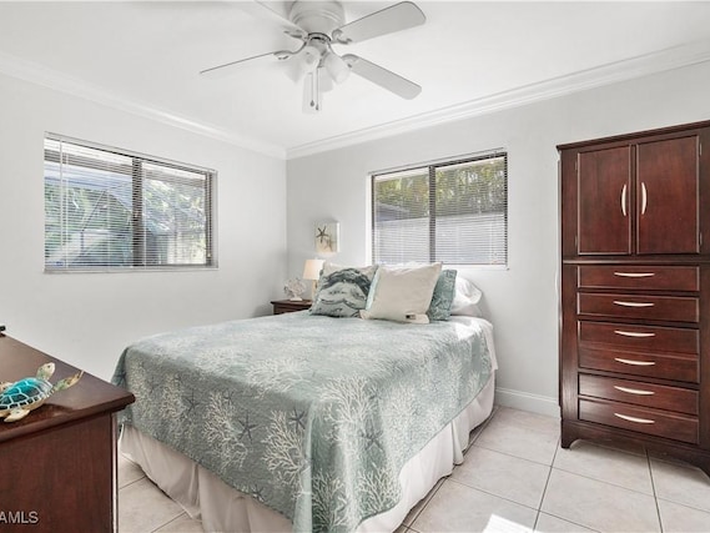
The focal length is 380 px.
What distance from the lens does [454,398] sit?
2.08 metres

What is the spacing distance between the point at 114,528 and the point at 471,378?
1.98 m

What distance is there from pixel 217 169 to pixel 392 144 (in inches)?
68.3

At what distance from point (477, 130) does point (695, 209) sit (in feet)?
5.44

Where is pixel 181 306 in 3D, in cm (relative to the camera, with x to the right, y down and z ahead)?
(-157, 36, 345)

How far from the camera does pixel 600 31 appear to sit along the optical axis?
7.18 ft

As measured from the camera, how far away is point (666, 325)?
202cm

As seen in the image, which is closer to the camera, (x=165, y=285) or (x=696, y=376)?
(x=696, y=376)

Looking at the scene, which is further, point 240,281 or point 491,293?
point 240,281

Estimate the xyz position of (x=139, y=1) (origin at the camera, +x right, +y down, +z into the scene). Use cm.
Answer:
(-109, -133, 191)

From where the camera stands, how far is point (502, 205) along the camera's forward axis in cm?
315

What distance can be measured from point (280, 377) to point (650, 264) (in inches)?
78.8

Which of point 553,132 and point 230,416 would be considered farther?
point 553,132

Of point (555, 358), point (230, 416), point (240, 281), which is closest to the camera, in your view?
point (230, 416)

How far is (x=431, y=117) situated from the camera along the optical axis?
11.1 ft

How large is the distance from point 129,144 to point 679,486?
4.22 meters

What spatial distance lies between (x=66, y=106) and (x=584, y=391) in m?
3.94

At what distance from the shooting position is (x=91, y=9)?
1.97 metres

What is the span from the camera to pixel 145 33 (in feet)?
7.13

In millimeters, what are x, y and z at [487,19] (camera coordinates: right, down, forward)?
(707, -1323, 2051)

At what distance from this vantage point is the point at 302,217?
4.32m

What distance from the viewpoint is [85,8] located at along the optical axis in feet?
6.42

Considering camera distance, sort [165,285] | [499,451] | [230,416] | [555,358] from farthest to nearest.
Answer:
1. [165,285]
2. [555,358]
3. [499,451]
4. [230,416]
